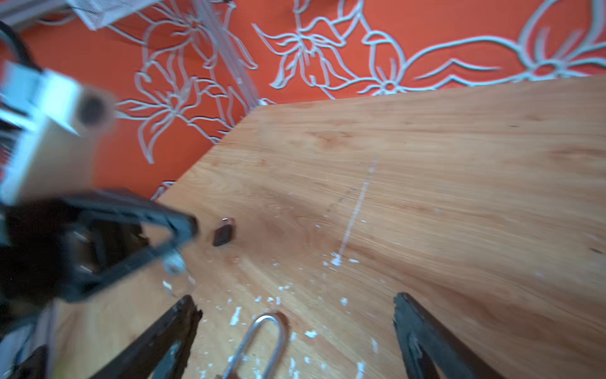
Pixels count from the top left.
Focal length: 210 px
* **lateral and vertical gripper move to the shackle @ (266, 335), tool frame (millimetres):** left: 30, down: 156
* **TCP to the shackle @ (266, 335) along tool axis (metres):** 0.076
